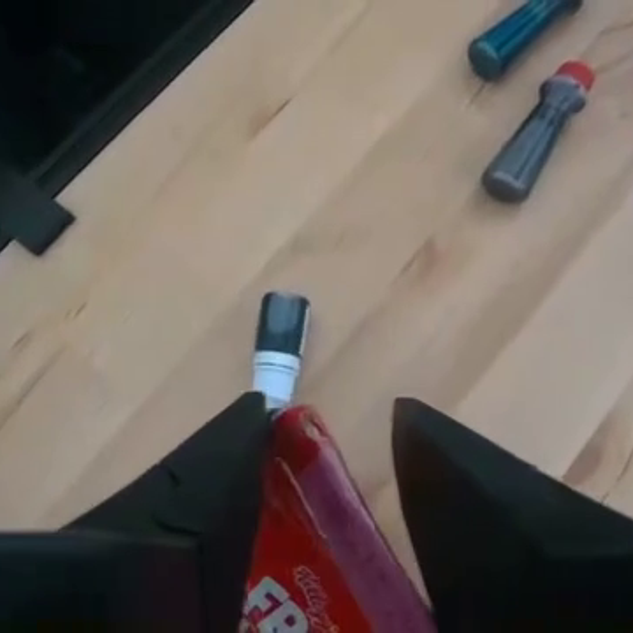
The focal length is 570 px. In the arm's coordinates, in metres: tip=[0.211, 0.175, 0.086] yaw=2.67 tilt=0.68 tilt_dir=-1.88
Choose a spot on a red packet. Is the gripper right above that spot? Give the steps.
Red packet: at (312, 516)
Where the gripper would land: (352, 459)
Error right in the picture ≈ -0.004 m
Error up in the picture ≈ -0.018 m
Picture right, in the arm's axes = (cos(yaw), sin(yaw)) = (cos(2.67), sin(2.67)) = (-0.891, 0.454)
Picture up, in the arm's axes = (-sin(yaw), cos(yaw)) = (-0.454, -0.891)
Move = error right × picture right + error up × picture up = -0.004 × (-0.891, 0.454) + (-0.018) × (-0.454, -0.891) = (0.012, 0.014) m
Goal = tip + move = (0.211, 0.175) + (0.012, 0.014) = (0.223, 0.189) m
Length of the move = √(0.012² + 0.014²) = 0.018 m
Lined up (within 0.02 m)? 0.018 < 0.02, so yes
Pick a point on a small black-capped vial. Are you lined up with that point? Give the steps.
Small black-capped vial: at (280, 340)
Where the gripper would land: (352, 459)
Error right in the picture ≈ -0.025 m
Error up in the picture ≈ 0.042 m
Picture right, in the arm's axes = (cos(yaw), sin(yaw)) = (cos(2.67), sin(2.67)) = (-0.891, 0.454)
Picture up, in the arm's axes = (-sin(yaw), cos(yaw)) = (-0.454, -0.891)
Move = error right × picture right + error up × picture up = -0.025 × (-0.891, 0.454) + 0.042 × (-0.454, -0.891) = (0.003, -0.049) m
Goal = tip + move = (0.211, 0.175) + (0.003, -0.049) = (0.214, 0.126) m
Length of the move = √(0.003² + (-0.049)²) = 0.049 m
Lined up (within 0.02 m)? 0.049 ≥ 0.02, so no
